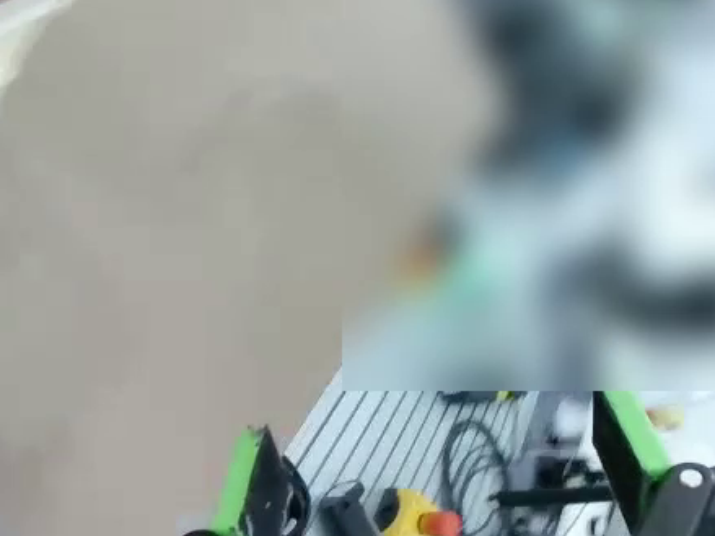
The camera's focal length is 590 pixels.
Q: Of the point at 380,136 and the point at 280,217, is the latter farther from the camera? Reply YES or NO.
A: NO.
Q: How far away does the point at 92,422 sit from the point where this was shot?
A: 39 cm.
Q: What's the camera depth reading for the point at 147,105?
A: 47 cm.
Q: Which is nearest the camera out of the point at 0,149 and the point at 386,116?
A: The point at 0,149.
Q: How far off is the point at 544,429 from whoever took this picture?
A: 110 cm.
